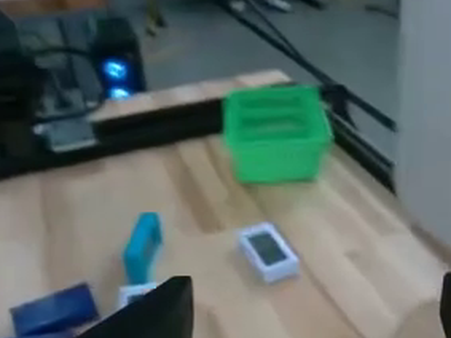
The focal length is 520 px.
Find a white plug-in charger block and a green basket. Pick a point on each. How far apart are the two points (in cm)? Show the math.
White plug-in charger block: at (268, 251), depth ≈ 46.6 cm
Green basket: at (281, 117), depth ≈ 67.2 cm
Difference across the image ≈ 16.0 cm
Depth difference = 67.2 − 46.6 = 20.6 cm
Distance = √(difference across the image² + depth difference²) = √(16.0² + 20.6²) = 26.1 cm
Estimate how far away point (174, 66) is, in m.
3.19
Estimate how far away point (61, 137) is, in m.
0.63
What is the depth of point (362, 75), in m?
2.95
